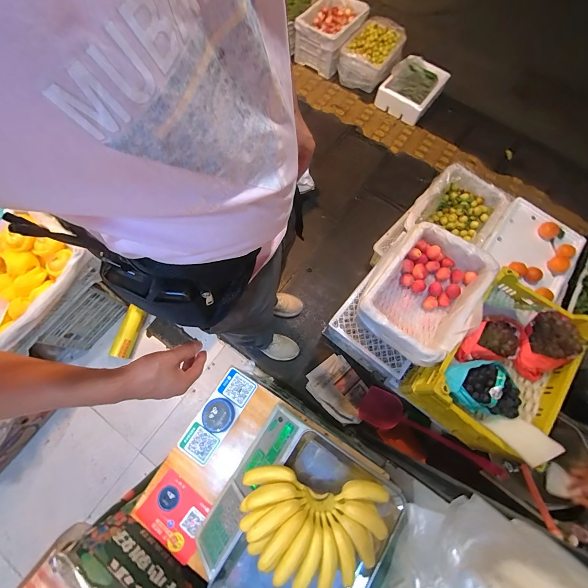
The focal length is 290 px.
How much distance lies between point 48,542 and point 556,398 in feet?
6.250

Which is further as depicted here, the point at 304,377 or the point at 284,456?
the point at 304,377

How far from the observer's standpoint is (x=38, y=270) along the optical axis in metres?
1.042

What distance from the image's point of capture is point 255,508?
0.503 meters

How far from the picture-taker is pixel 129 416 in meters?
1.332

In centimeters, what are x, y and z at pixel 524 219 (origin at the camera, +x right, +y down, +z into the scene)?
(87.5, -28.4, 109.5)

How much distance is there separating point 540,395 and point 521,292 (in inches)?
11.58

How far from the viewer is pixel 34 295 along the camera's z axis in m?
1.024

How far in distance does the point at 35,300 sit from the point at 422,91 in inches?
92.65

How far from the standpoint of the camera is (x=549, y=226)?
1054mm

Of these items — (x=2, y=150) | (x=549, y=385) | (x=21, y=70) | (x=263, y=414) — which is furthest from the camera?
(x=549, y=385)

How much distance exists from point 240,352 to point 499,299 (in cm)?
107.0

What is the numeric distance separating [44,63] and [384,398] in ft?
4.425

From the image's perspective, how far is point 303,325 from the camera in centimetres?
141.6

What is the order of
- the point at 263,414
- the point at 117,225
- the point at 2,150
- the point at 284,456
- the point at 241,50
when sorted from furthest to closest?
the point at 263,414 > the point at 284,456 > the point at 117,225 > the point at 241,50 > the point at 2,150

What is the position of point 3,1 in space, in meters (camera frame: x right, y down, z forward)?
(-0.118, -0.119, 0.118)

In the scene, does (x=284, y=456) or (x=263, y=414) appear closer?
(x=284, y=456)

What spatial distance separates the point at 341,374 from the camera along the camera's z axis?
52.54 inches

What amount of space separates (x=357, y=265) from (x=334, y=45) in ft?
5.106

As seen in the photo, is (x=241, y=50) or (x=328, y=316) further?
(x=328, y=316)

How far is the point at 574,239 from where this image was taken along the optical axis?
1055mm

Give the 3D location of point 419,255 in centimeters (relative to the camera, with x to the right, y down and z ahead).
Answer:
(40.9, -12.5, 94.1)

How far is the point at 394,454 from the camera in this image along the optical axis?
2.591 feet
